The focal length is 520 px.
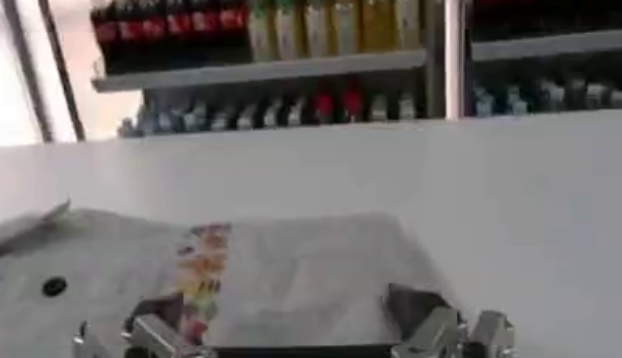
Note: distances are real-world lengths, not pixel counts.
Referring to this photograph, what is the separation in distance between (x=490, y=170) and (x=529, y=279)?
6.01 inches

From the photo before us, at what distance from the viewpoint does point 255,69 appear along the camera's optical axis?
129.3 centimetres

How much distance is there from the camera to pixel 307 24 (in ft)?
4.167

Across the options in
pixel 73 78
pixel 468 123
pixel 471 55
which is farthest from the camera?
pixel 73 78

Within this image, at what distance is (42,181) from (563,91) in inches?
45.03

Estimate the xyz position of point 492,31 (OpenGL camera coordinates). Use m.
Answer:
(0.412, 0.335, -1.216)

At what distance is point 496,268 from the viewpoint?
0.995ft

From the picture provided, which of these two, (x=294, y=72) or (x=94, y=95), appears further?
(x=94, y=95)

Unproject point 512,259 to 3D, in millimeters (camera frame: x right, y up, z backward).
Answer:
(118, -47, -310)

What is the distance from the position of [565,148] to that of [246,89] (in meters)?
1.185

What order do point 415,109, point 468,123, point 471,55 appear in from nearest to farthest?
point 468,123, point 471,55, point 415,109

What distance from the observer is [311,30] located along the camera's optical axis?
4.156 ft

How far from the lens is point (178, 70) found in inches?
51.94

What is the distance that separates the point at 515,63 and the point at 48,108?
1810mm

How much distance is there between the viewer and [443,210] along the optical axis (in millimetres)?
373

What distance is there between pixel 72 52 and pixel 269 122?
1156 millimetres

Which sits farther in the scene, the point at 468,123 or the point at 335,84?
the point at 335,84

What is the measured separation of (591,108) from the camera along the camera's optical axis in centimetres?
122.5

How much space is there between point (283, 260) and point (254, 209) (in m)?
0.100

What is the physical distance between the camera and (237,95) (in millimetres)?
1551

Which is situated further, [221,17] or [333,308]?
[221,17]

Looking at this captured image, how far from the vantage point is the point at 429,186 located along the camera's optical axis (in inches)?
16.29

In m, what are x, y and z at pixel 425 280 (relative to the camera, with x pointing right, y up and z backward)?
(0.063, -0.057, -0.290)
